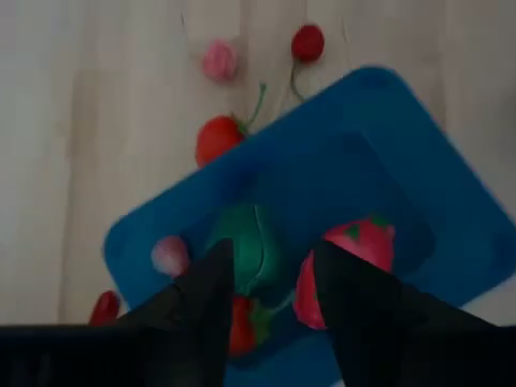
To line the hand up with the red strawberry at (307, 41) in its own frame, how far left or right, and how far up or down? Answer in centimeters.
right by 3.5 cm; up by 7.5 cm

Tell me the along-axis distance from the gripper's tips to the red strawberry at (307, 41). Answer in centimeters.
roughly 17.1 cm

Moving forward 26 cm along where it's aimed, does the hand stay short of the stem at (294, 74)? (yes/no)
no

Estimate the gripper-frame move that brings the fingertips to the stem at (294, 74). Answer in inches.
right by 1.1 in; up by 2.1 in; forward by 6.9 in

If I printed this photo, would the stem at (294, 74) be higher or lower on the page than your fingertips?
higher

